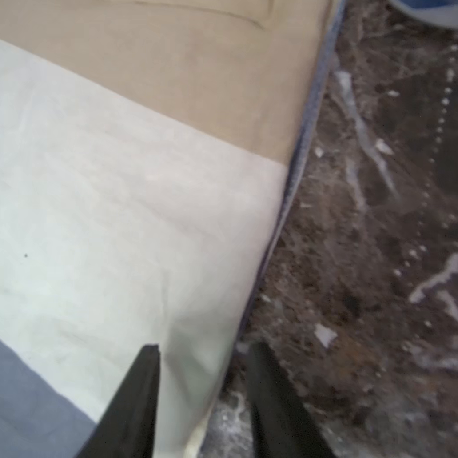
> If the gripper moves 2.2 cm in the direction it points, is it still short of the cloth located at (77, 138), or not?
yes
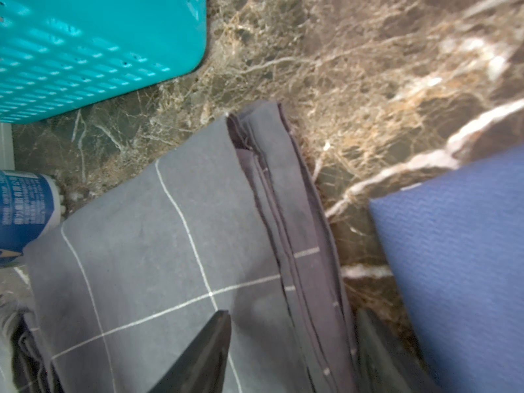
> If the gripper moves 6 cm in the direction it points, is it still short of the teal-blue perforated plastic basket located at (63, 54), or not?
no
